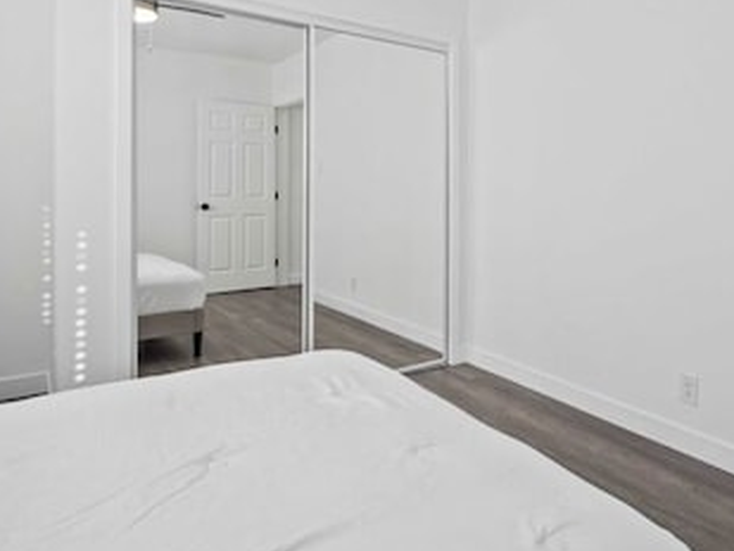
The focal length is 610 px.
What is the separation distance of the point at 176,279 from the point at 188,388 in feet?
4.99

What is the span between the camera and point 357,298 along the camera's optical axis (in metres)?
3.88

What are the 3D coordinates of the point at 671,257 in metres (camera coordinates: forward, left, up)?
(2.68, -1.42, 0.09)

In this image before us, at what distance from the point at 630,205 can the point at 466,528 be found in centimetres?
222

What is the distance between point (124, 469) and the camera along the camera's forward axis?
1404 mm

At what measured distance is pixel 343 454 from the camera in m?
1.42

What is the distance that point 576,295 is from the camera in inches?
127

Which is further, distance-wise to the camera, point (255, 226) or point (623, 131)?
point (255, 226)

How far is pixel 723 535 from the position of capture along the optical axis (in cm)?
204

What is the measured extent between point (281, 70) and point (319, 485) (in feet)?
8.96

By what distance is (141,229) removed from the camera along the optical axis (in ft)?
10.2

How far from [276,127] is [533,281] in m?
1.73

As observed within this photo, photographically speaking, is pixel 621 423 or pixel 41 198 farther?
pixel 41 198

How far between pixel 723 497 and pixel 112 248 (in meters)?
2.76

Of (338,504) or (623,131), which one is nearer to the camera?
(338,504)

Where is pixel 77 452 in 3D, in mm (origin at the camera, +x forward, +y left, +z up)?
(1496, 619, -381)

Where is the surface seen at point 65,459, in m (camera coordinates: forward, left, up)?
(1.46, 0.63, -0.39)

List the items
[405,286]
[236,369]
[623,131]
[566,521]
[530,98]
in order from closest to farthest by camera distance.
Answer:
[566,521] → [236,369] → [623,131] → [530,98] → [405,286]

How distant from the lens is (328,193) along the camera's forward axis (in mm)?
3552

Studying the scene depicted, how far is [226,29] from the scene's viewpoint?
3.22 m

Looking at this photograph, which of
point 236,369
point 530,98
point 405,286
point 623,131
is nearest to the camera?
point 236,369

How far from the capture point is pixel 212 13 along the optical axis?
3.09 metres

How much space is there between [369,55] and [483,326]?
1.83 m
